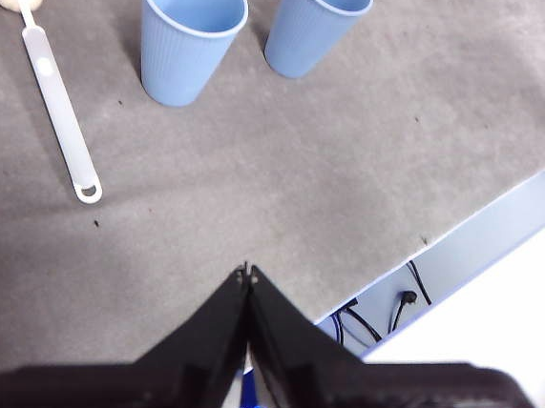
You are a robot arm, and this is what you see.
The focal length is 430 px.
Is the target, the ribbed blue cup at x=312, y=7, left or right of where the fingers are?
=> Right.
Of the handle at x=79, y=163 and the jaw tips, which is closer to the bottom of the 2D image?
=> The jaw tips.
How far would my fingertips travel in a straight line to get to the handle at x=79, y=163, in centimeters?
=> 25.1 cm.
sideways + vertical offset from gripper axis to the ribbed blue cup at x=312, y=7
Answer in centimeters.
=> Right by 5.8 cm and up by 9.1 cm.
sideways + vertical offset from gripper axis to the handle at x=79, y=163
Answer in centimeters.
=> Left by 13.1 cm and down by 2.6 cm.
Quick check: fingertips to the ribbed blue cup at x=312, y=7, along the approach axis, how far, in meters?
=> 0.301 m.
